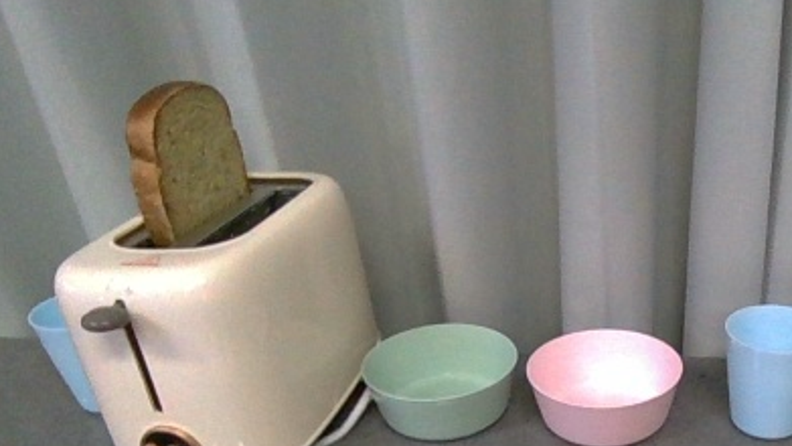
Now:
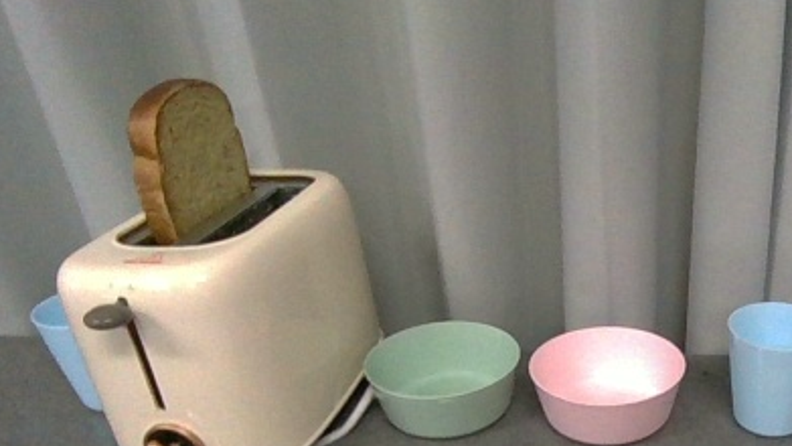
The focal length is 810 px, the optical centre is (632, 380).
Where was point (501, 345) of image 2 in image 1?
[498, 347]
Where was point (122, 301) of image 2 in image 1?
[119, 303]
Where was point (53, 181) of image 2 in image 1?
[51, 183]
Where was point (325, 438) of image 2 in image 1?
[322, 441]
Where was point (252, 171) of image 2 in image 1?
[250, 173]
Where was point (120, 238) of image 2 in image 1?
[118, 240]
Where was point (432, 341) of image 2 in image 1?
[430, 343]
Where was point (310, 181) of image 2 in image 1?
[308, 183]
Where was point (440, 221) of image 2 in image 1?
[438, 224]
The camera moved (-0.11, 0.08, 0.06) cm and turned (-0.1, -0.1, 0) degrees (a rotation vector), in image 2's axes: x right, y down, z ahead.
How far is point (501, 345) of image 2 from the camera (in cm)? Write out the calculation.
Match in image 1: (498, 347)
Lens distortion: small
Without the rotation = (498, 347) rotated by (0.1, 0.1, 0) degrees = (499, 346)
Parallax in x = 499 - 501 = -2 px, too small to triangulate
Estimated depth ≈ 65.1 cm
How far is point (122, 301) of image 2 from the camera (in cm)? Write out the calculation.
Match in image 1: (119, 303)
Lens distortion: small
Without the rotation = (119, 303) rotated by (0.1, 0.1, 0) degrees = (121, 302)
Parallax in x = 121 - 122 = -1 px, too small to triangulate
Estimated depth ≈ 45.9 cm
